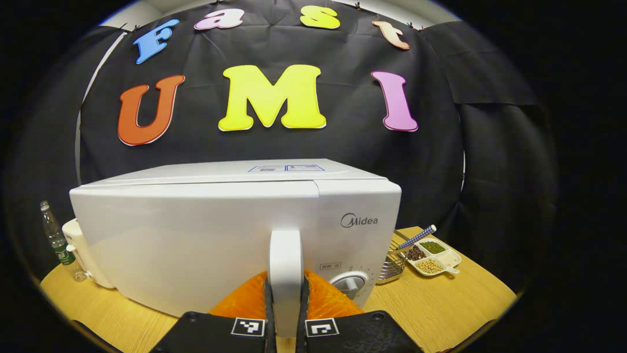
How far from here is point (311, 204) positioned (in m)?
0.123

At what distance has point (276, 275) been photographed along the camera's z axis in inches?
3.78

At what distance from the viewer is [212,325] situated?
0.048 metres

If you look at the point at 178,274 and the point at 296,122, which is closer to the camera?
the point at 178,274

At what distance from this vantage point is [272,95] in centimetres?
54.7

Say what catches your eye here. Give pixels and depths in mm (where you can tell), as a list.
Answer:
- boxy white microwave oven [199,235]: 112 mm
- wooden table [443,305]

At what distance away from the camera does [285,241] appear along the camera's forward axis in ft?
0.373

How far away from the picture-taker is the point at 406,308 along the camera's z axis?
202 mm

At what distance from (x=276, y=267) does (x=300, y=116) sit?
1.805 feet

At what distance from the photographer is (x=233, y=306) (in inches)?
2.83

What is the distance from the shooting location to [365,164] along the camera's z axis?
614 mm

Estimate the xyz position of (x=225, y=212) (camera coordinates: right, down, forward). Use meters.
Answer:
(-0.060, 0.027, 0.114)

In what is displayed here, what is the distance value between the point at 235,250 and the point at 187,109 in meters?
0.587

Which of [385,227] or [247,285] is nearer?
[247,285]

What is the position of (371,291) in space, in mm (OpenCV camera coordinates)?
(64, 131, 151)

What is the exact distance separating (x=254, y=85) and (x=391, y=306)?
740mm

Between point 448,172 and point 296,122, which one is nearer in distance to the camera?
point 296,122

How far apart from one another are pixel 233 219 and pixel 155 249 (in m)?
0.090
